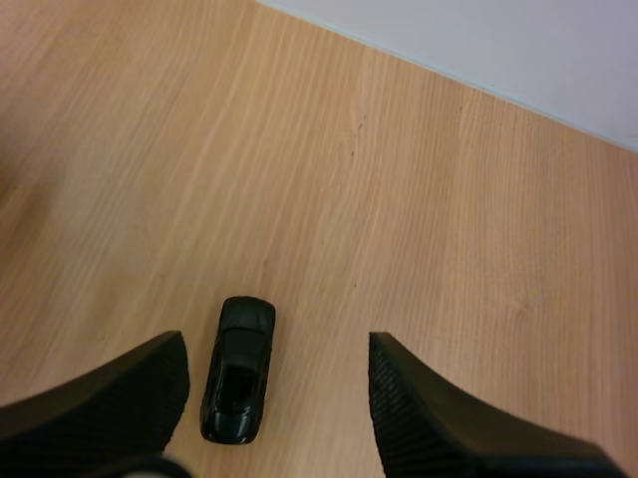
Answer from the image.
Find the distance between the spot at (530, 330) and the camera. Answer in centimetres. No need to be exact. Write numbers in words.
twenty-five centimetres
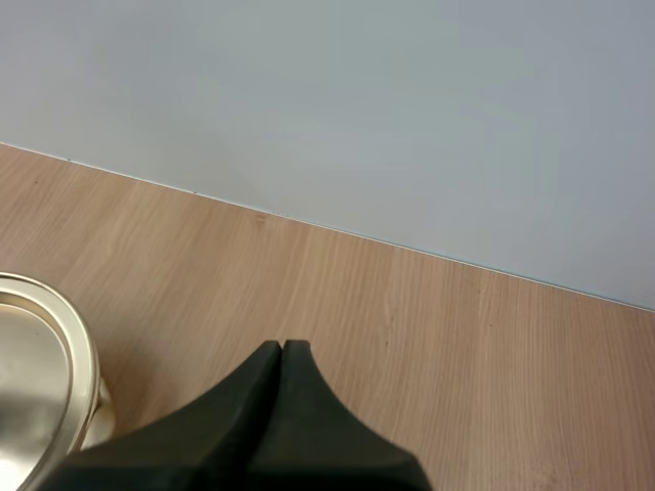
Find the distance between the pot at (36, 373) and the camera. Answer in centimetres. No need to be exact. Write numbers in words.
twenty-three centimetres
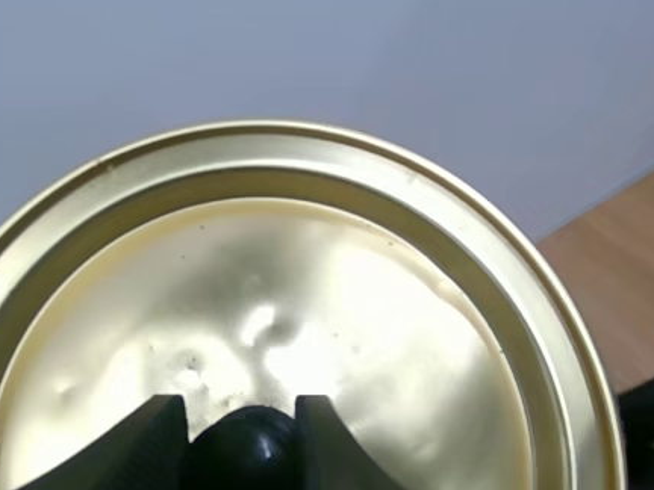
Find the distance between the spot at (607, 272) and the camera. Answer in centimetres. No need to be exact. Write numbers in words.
fifty-two centimetres
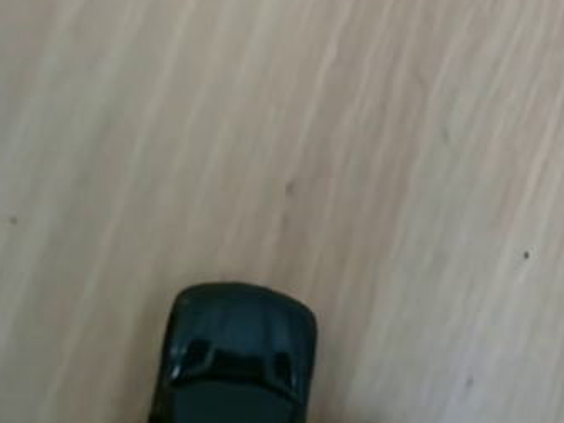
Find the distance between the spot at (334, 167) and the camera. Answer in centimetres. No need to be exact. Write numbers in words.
fourteen centimetres
